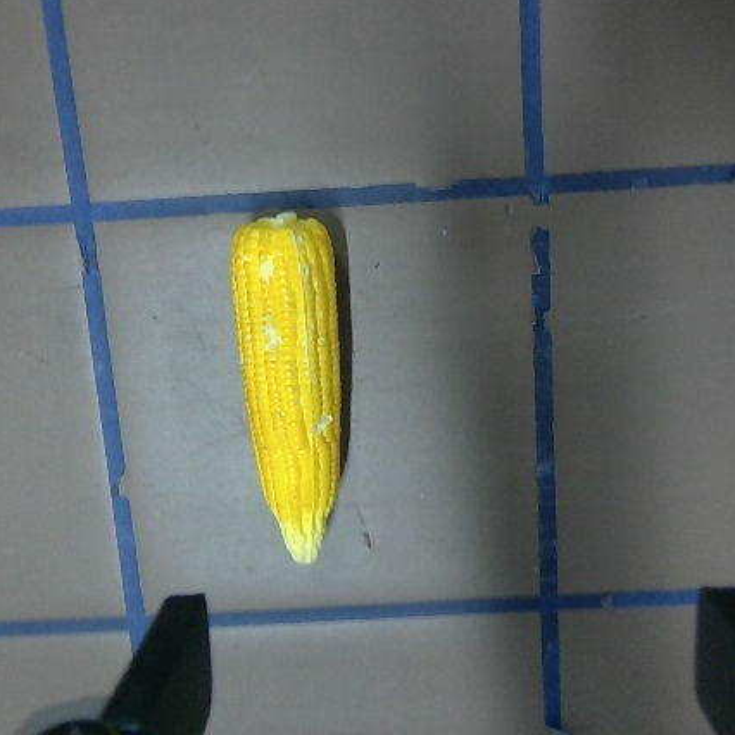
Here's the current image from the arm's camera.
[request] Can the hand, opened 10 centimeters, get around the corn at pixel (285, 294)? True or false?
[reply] True
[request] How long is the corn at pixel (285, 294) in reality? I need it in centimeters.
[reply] 18.5 centimeters
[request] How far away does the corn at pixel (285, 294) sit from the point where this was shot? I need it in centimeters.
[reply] 37.7 centimeters
